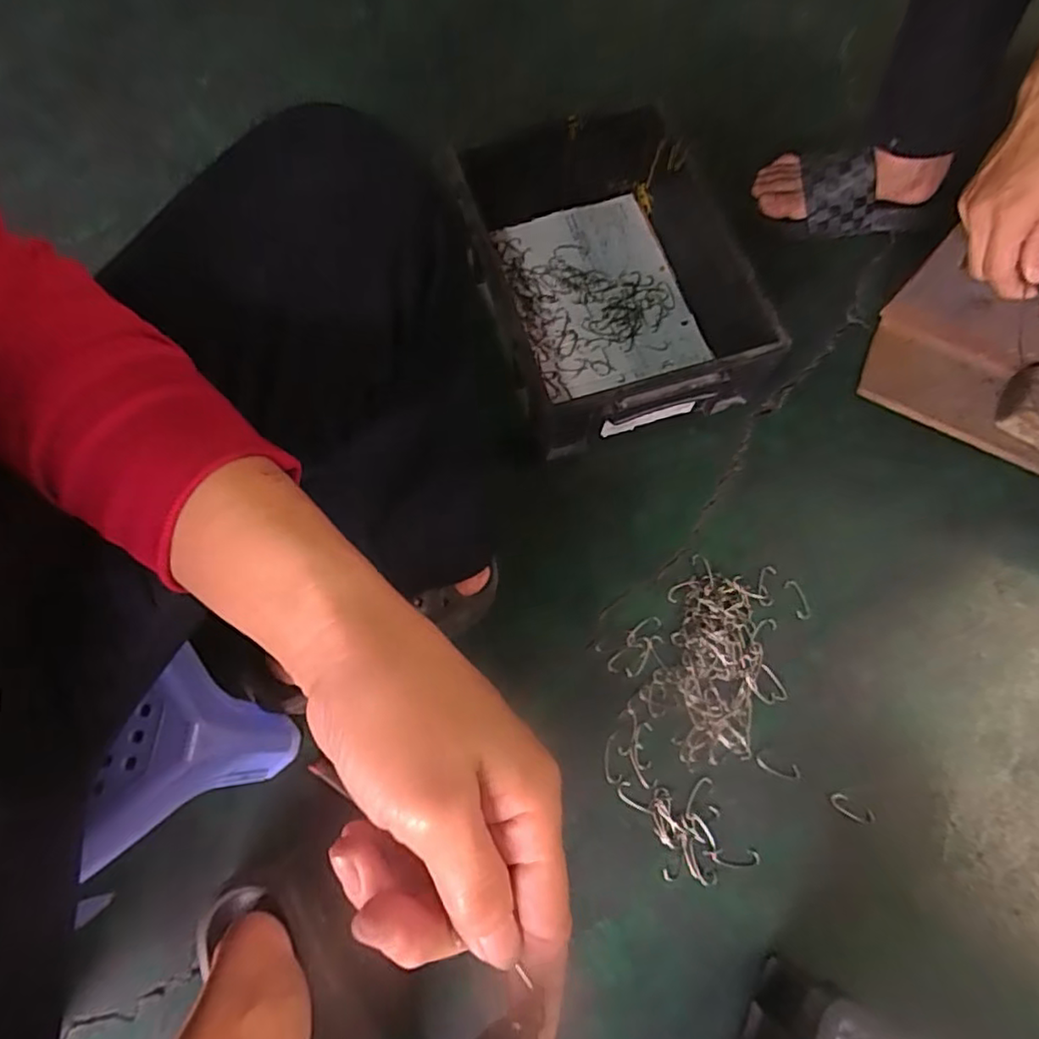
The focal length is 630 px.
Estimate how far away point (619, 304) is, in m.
0.619
